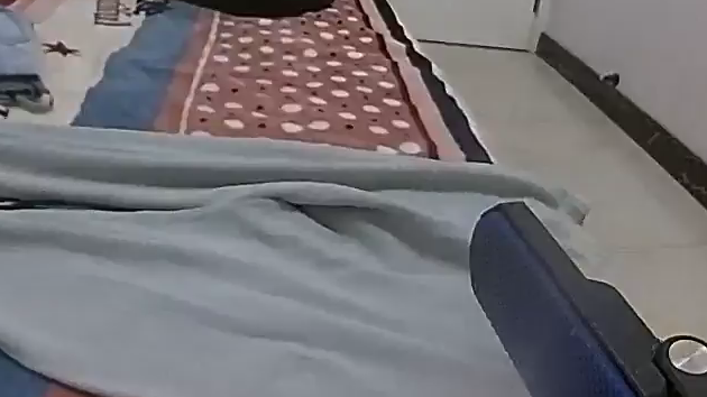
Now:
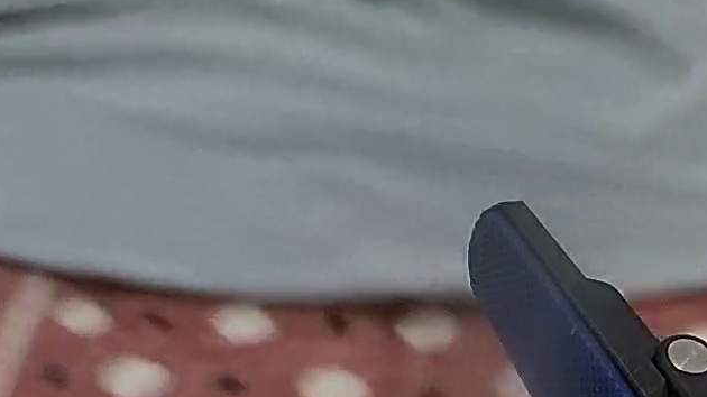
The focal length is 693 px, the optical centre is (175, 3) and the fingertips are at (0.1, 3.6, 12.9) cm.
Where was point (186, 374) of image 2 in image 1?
out of view
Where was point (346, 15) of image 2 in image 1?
[320, 245]
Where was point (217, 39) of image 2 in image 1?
[224, 252]
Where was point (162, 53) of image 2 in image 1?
[178, 253]
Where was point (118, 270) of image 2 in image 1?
out of view
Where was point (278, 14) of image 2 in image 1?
[270, 238]
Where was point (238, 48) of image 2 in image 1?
[239, 260]
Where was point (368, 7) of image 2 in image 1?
[336, 240]
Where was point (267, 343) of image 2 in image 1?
out of view
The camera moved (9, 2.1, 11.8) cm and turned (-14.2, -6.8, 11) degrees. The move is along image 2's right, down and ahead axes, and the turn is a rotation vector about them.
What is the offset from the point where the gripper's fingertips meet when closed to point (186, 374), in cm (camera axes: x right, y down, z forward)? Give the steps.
Same point in image 1: out of view, so can't triangulate
Depth ≈ 20.6 cm
Right of the camera ≈ 0.4 cm
Down from the camera ≈ 12.3 cm
Offset = (right, down, depth) - fingertips = (0.4, 12.3, 20.6) - (0.1, 3.6, 12.9) = (0.3, 8.7, 7.7) cm
Between the fingers? no
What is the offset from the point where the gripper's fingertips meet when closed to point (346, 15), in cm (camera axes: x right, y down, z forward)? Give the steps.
Same point in image 1: (320, 245)
Lens distortion: too large to triangulate
Depth ≈ 36.4 cm
Right of the camera = (x - centre x) * depth / focal length = (346 - 175) * 36.4 / 693 = 9.0 cm
Down from the camera = (y - centre y) * depth / focal length = (15 - 3) * 36.4 / 693 = 0.6 cm
Offset = (right, down, depth) - fingertips = (9.0, 0.6, 36.4) - (0.1, 3.6, 12.9) = (8.9, -3.0, 23.5) cm
Between the fingers? no
